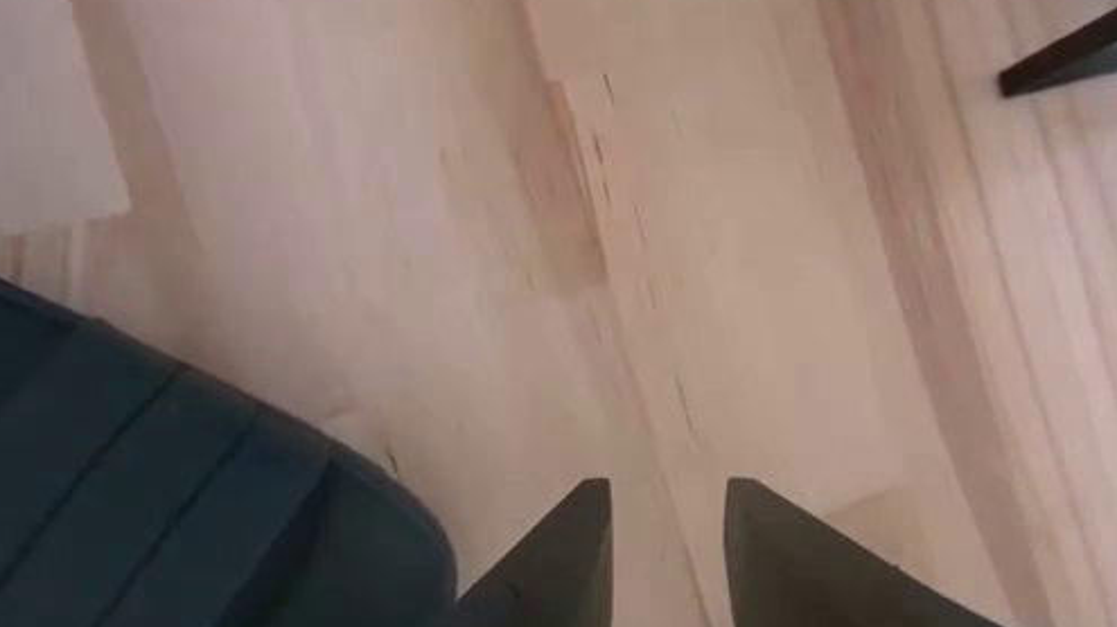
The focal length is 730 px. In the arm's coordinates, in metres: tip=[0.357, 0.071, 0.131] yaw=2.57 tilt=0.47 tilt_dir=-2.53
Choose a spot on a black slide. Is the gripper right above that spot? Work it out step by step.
Black slide: pixel (141, 522)
Spot straight below the gripper: (561, 459)
Gap right in the picture ≈ -0.108 m
Gap up in the picture ≈ -0.013 m
Picture right, in the arm's axes = (cos(yaw), sin(yaw)) = (cos(2.57), sin(2.57)) = (-0.841, 0.541)
Picture up, in the arm's axes = (-sin(yaw), cos(yaw)) = (-0.541, -0.841)
Move = gap right * picture right + gap up * picture up = -0.108 * (-0.841, 0.541) + (-0.013) * (-0.541, -0.841) = (0.098, -0.047) m
Target = tip + move = (0.357, 0.071) + (0.098, -0.047) = (0.455, 0.024) m
Distance to move = sqrt(0.098^2 + (-0.047)^2) = 0.109 m
Lined up (within 0.02 m)? 0.109 >= 0.02, so no
